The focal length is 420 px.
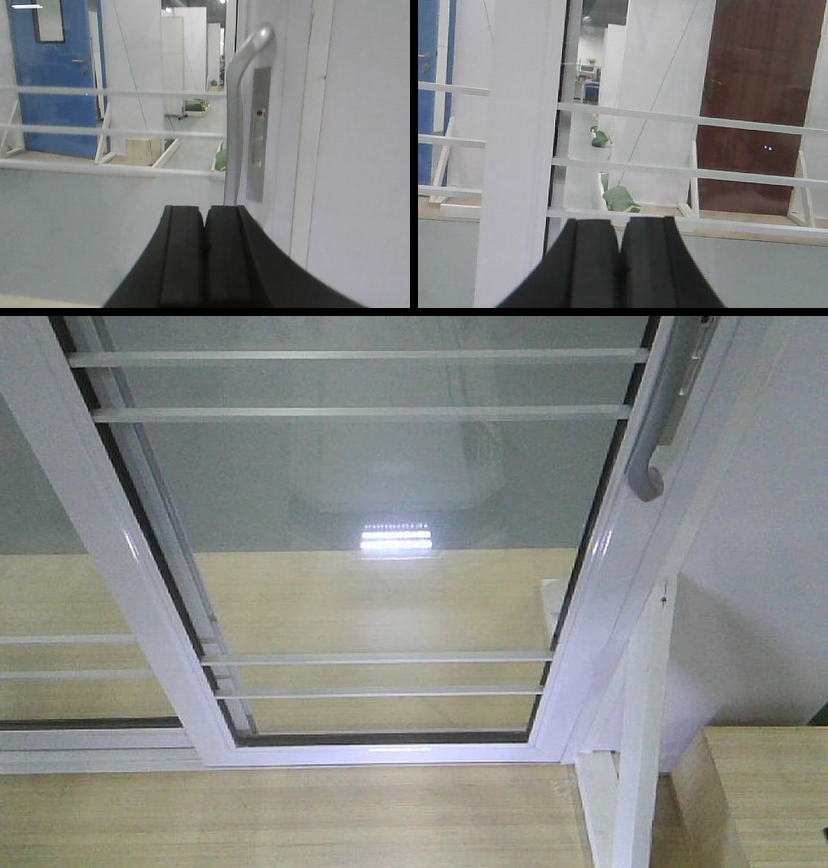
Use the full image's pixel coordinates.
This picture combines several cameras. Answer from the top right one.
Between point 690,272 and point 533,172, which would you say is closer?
point 690,272

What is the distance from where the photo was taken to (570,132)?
48.6cm

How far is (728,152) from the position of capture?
50.0 centimetres

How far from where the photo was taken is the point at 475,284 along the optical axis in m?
0.508

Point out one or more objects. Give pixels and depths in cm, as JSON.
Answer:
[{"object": "glossy white post", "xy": [522, 126], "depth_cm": 46.5}]

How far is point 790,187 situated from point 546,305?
48.6cm

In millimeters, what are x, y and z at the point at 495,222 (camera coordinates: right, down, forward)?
(-147, 80, 489)

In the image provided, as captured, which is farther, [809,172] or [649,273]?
[809,172]

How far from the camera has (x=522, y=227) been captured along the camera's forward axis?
0.493m

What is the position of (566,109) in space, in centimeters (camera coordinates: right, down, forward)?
(-6.4, -5.1, 47.5)

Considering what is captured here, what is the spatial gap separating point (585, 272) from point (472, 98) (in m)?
0.466

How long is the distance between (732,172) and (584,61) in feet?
0.727

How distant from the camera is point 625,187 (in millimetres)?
509

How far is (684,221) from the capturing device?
518 millimetres

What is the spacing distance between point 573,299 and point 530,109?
0.398 meters

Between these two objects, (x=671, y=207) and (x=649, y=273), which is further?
(x=671, y=207)

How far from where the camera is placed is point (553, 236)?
0.527 meters

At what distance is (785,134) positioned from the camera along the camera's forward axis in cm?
50.4
